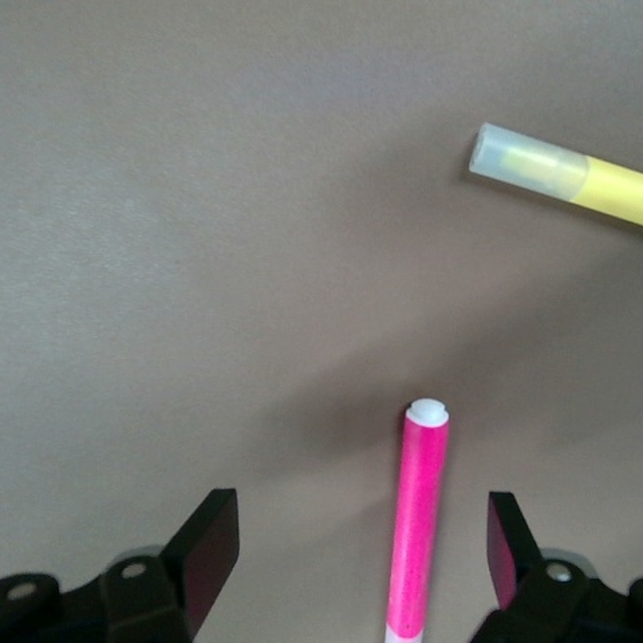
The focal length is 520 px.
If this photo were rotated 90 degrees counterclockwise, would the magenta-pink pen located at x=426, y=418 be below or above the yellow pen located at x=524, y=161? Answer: below
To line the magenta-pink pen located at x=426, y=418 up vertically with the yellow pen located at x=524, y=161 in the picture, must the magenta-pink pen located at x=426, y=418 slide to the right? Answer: yes
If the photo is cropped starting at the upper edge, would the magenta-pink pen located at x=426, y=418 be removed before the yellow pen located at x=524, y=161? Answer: no
